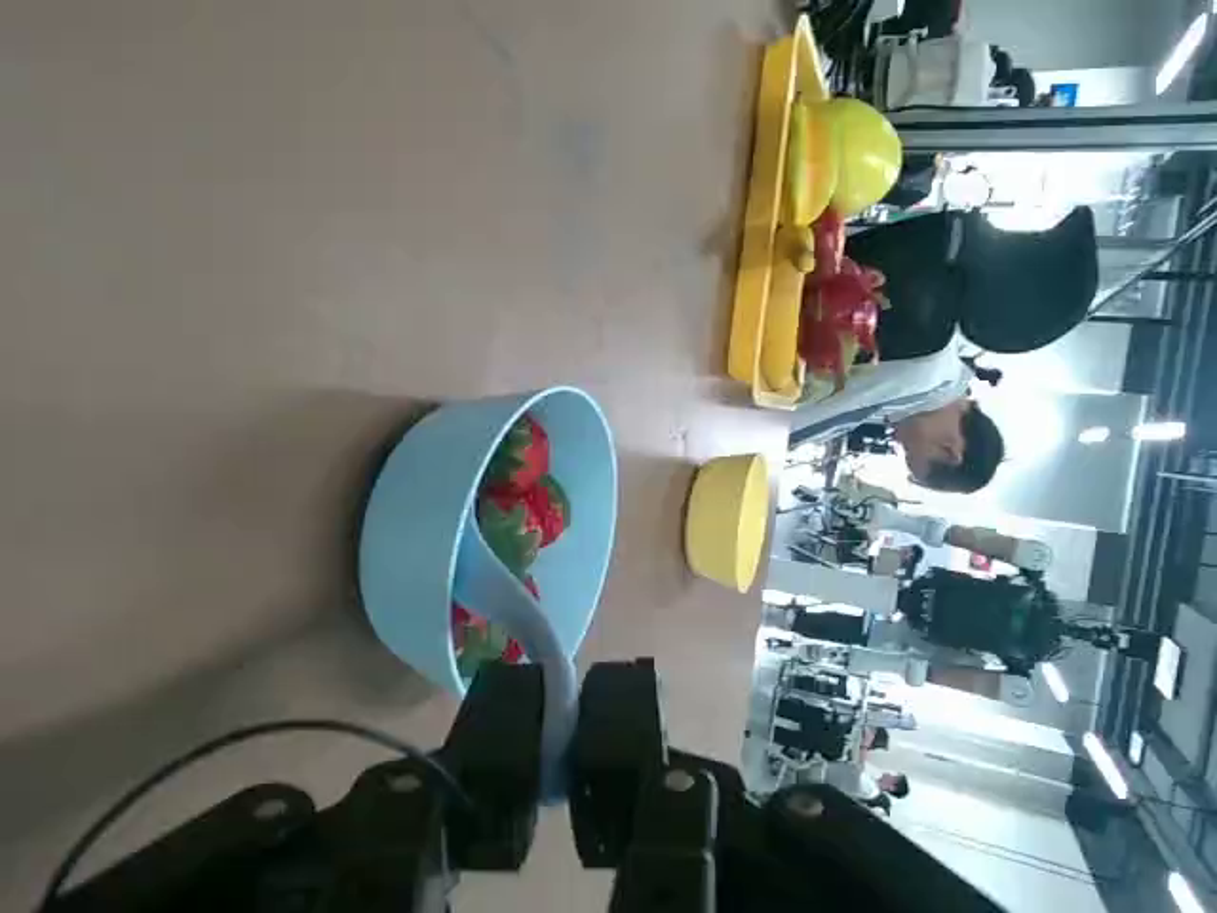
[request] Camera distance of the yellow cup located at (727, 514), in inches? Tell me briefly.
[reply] Maybe 22.4 inches.
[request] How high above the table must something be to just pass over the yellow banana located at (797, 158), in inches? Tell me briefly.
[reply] It reaches 1.9 inches.
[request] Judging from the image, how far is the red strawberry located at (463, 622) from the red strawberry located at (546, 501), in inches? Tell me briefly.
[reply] Looks like 2.5 inches.
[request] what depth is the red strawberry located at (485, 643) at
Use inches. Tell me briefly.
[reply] I'd estimate 10.2 inches.
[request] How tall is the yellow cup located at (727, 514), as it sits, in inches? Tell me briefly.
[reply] It's 1.8 inches tall.
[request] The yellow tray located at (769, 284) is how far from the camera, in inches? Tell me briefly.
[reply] 26.1 inches.
